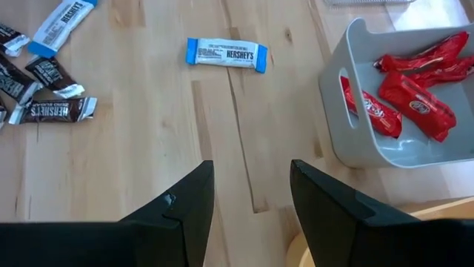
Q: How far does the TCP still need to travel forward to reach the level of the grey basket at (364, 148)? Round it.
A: 9 cm.
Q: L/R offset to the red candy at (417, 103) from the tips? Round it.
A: Best guess: 19 cm right.
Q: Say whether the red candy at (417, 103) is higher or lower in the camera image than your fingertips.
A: In the camera image, the red candy at (417, 103) appears higher than the fingertips.
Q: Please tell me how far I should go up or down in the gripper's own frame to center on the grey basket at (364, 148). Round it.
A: The gripper should go 3 cm down.
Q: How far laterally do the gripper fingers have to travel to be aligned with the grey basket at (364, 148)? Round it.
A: Looks like 10 cm right.
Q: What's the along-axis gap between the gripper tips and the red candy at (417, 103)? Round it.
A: 16 cm.
